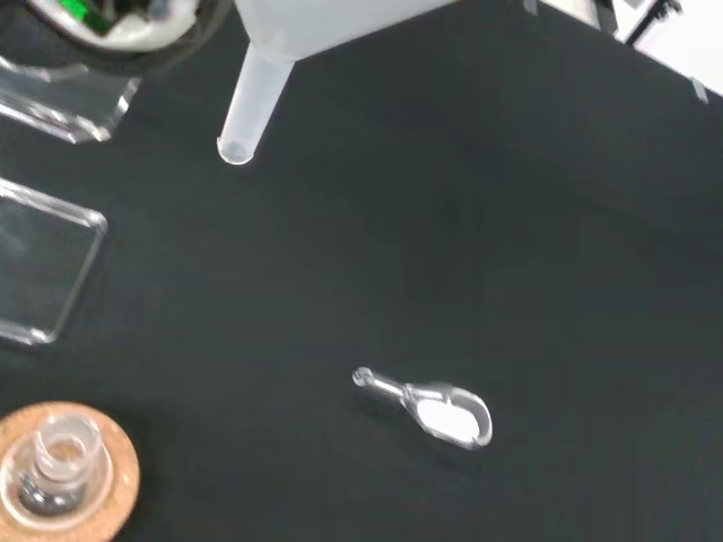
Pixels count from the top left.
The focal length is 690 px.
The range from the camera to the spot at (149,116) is 0.516 m.
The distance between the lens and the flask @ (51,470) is 0.300 m.
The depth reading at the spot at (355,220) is 0.553 m.
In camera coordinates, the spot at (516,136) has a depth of 0.712 m.
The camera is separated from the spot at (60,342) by 0.401 m.
